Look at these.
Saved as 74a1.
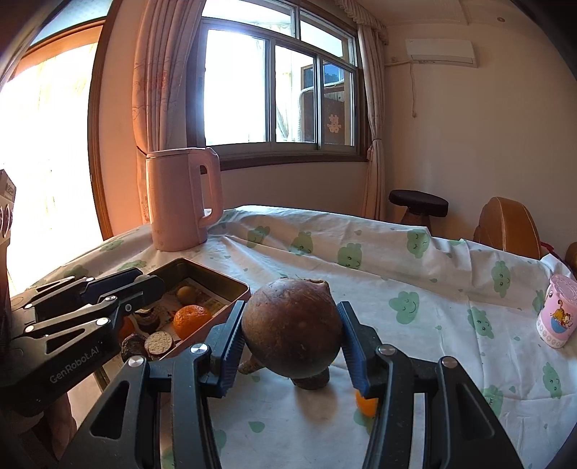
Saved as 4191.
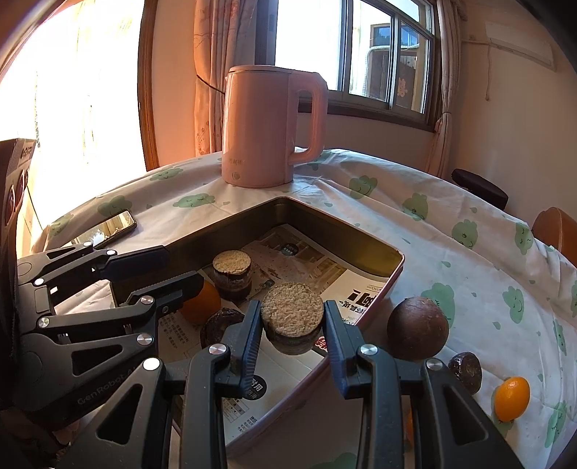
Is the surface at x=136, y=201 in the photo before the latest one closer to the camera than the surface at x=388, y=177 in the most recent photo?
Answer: No.
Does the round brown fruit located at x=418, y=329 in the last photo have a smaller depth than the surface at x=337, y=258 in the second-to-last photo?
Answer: Yes.
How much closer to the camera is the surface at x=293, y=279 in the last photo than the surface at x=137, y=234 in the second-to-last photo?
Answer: 257 mm.
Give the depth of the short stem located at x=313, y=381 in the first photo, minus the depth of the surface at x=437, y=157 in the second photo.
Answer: -1595 mm.
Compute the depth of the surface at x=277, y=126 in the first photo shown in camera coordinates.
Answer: 1421 mm.
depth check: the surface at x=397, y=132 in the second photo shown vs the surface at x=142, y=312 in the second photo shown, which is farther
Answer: The surface at x=397, y=132 in the second photo shown.
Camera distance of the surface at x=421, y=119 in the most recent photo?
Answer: 1655 mm.
